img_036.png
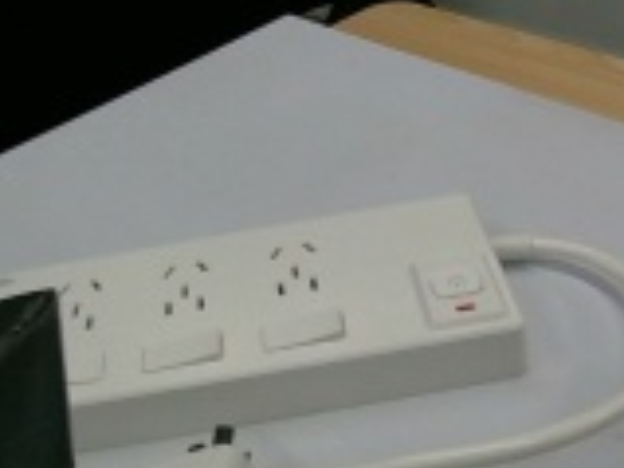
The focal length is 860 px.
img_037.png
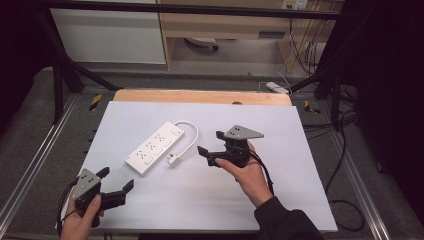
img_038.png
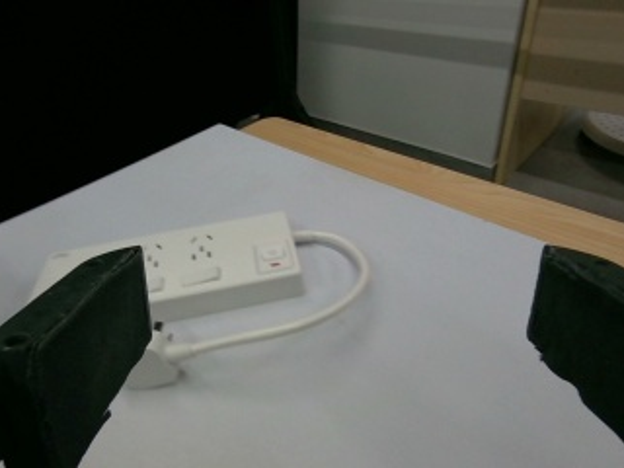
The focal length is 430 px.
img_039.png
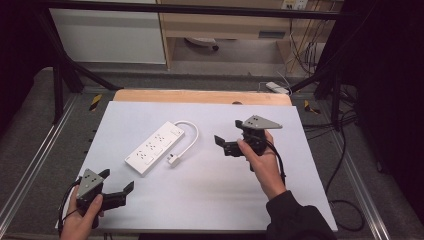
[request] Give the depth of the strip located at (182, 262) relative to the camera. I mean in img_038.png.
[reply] Approx. 13.4 inches.
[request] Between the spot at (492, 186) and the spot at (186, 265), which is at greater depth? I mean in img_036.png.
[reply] The spot at (492, 186).
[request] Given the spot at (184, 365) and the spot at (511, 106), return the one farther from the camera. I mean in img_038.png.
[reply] The spot at (511, 106).
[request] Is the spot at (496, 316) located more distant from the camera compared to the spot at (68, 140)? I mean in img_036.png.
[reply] No.
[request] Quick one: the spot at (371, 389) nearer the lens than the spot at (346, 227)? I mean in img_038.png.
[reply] Yes.
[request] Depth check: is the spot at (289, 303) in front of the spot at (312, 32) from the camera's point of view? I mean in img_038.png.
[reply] Yes.
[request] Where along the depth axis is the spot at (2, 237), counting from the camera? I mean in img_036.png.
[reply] Approx. 17.0 inches.
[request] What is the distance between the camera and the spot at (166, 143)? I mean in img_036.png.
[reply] Approx. 19.2 inches.
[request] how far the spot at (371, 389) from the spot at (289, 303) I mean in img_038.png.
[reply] Approx. 3.7 inches.
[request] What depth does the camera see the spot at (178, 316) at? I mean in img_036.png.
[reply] Approx. 12.7 inches.
